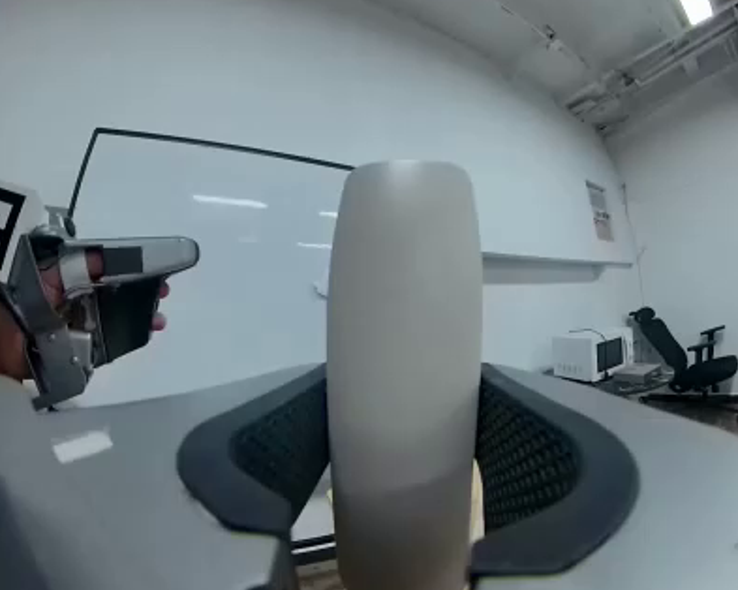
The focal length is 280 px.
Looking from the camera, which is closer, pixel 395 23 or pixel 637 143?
pixel 395 23

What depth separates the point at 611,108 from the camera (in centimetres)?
194.1

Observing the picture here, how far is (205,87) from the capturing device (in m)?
0.877

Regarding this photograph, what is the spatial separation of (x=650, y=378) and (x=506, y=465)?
1.774 metres

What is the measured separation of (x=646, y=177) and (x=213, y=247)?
147.93 inches

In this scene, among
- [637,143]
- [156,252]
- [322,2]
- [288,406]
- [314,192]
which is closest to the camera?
[288,406]

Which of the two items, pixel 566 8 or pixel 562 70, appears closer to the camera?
pixel 566 8

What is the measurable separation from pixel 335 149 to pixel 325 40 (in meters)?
0.689

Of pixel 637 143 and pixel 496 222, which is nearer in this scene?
pixel 496 222

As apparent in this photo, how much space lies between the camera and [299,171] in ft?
3.067

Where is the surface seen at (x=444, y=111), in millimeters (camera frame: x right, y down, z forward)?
(424, -1068, 1408)

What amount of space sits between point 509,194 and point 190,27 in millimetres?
1934

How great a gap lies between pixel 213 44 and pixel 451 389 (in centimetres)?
152.7

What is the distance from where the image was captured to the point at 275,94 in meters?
0.999

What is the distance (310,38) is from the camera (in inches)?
42.63

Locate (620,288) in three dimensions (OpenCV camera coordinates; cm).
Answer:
(245.1, 4.5, 219.4)

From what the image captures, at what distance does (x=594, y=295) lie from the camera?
206.8 cm

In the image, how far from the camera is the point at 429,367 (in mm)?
83

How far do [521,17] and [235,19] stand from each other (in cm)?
178.4

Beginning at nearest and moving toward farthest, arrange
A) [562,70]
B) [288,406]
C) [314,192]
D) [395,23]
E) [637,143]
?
[288,406], [314,192], [395,23], [562,70], [637,143]

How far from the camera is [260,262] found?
0.873m

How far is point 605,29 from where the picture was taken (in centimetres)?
123.4

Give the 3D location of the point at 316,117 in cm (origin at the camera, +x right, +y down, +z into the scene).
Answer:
(-24.9, -75.0, 107.9)
